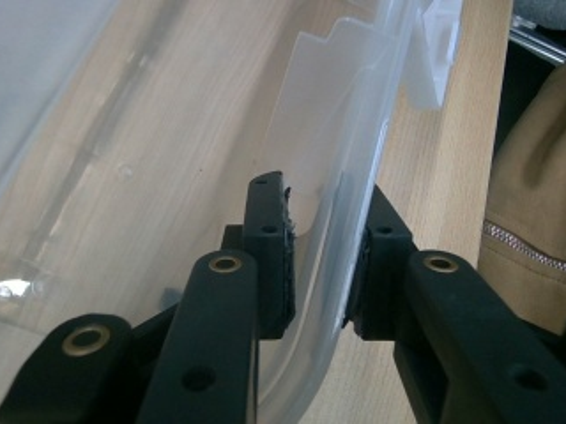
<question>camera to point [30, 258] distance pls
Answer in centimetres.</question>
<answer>roughly 15.1 cm</answer>
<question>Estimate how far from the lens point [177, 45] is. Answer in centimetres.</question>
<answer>roughly 19.0 cm</answer>
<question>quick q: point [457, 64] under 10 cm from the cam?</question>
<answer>no</answer>
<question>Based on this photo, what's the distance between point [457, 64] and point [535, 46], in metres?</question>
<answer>roughly 1.131 m</answer>
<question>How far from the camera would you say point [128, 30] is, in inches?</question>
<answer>roughly 7.4 in</answer>
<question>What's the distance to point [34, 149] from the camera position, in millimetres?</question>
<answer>roughly 163 mm</answer>
